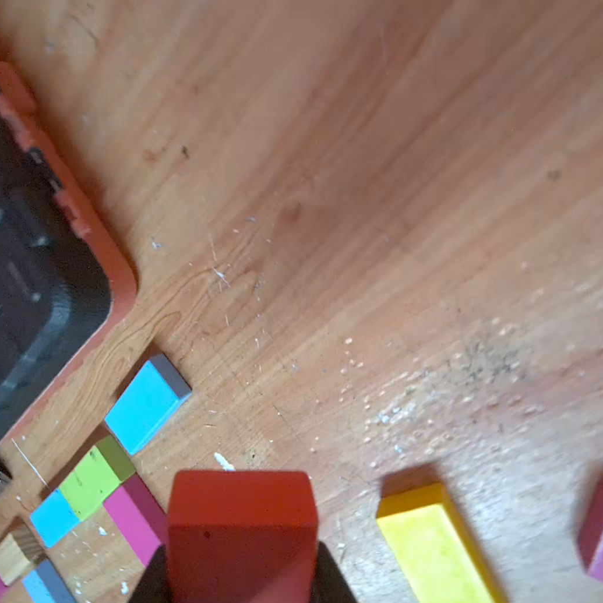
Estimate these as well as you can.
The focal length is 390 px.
The true width of the blue block at pixel (155,394) is 30 mm.
The distance separating the blue block at pixel (155,394) and the small yellow rectangular block at pixel (462,600) is roughly 172 mm.
The distance from the camera to the red block at pixel (240,549) is 74 mm.
